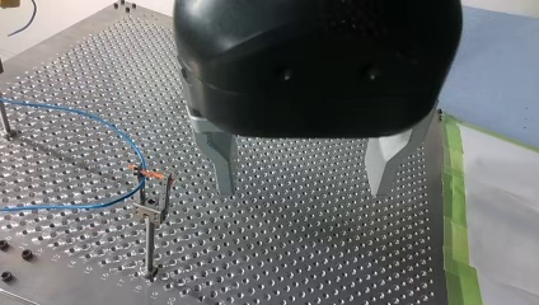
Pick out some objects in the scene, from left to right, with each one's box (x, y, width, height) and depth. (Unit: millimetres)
black screw: [0, 272, 13, 10], 409 mm
black screw: [22, 249, 11, 12], 430 mm
green tape: [442, 116, 40, 189], 559 mm
white paper sheet: [459, 126, 80, 169], 777 mm

